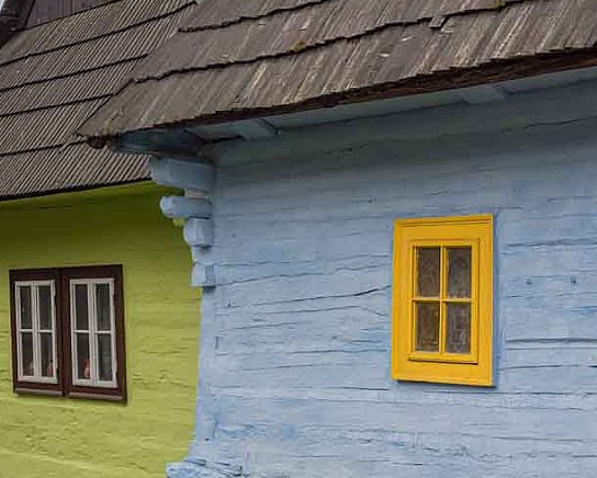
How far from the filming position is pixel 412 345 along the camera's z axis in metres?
8.00

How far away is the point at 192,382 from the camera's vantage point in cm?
1016

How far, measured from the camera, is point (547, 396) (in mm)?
7286

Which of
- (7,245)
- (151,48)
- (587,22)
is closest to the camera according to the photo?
(587,22)

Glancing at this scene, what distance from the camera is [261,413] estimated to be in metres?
8.91

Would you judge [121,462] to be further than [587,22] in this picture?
Yes

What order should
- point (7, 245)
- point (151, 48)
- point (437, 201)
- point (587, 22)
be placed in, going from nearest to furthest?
point (587, 22)
point (437, 201)
point (151, 48)
point (7, 245)

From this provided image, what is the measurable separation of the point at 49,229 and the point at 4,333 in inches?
44.9

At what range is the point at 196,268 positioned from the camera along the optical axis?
935 cm

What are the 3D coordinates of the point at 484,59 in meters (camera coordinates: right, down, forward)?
(0.82, -0.79, 6.78)

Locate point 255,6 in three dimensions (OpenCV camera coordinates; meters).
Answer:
(-0.25, -1.34, 8.81)

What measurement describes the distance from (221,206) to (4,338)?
3879 millimetres

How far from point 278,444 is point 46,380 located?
11.7 feet

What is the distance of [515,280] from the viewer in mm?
7467

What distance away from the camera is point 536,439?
7.33m

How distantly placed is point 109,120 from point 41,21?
428cm

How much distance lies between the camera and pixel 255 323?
8982 mm

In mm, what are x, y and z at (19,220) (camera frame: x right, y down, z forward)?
(-2234, -145, 12287)

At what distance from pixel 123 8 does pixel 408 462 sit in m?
4.89

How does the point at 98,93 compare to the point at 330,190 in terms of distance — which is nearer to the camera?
the point at 330,190

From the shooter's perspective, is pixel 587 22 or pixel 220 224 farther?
pixel 220 224

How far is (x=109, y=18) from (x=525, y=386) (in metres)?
5.42

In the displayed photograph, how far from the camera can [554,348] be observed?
7268mm
